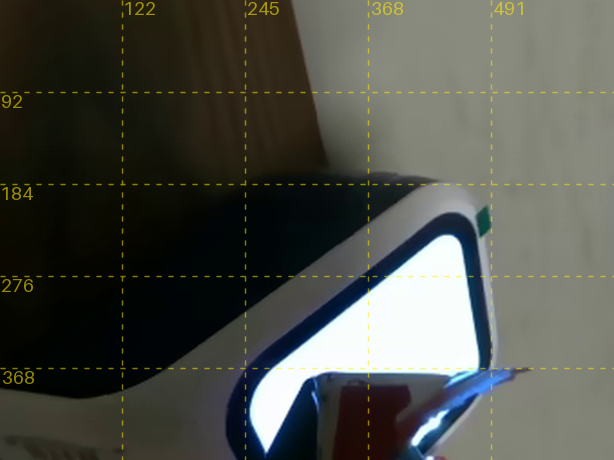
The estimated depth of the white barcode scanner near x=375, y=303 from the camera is 14.4 centimeters.
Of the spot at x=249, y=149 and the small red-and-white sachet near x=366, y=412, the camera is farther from the spot at x=249, y=149.
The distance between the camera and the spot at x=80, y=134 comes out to 15.9 centimeters.
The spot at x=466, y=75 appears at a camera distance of 21.1 centimeters.
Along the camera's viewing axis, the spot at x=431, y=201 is 15.0 centimeters out.
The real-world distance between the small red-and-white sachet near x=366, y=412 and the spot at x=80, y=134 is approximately 11.7 centimeters.
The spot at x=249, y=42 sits 20.9 centimeters from the camera.
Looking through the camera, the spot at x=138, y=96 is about 17.3 centimeters away.
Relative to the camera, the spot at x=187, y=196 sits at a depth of 19.3 centimeters.
